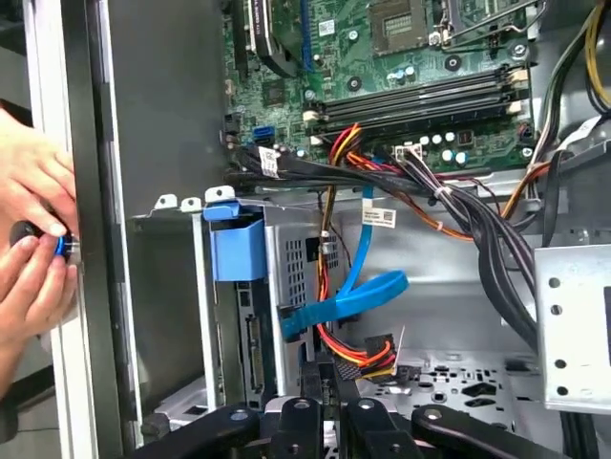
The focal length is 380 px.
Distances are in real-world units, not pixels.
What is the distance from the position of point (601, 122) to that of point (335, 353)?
7.39 inches

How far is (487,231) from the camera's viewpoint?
0.200m

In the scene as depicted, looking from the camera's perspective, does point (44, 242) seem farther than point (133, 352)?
Yes

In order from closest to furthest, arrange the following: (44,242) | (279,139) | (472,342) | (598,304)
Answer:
(598,304), (472,342), (279,139), (44,242)

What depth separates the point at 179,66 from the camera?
281 millimetres

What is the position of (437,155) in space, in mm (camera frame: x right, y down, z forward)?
(101, -59, 284)

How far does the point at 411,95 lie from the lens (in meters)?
0.285

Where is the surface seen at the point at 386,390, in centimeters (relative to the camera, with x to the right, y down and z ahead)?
(5.8, 11.0, 26.5)

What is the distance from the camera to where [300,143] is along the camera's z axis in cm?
32.4

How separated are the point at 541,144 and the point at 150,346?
283 millimetres

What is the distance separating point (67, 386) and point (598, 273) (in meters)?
0.547

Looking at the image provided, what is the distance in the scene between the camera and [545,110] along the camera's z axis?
257 millimetres

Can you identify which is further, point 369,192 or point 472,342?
point 472,342

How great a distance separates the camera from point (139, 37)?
0.769 feet

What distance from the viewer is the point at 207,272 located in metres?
0.201

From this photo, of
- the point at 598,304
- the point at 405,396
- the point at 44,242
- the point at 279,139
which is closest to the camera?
the point at 598,304

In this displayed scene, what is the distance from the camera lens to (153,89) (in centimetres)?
24.6

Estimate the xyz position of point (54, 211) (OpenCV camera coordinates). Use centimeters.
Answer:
(-27.0, -2.4, 40.8)

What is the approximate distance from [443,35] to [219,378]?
0.919 feet

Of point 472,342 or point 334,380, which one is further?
point 472,342

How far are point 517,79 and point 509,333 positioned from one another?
18.2 cm

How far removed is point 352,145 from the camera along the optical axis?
0.244 m

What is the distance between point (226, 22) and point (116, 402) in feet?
1.056
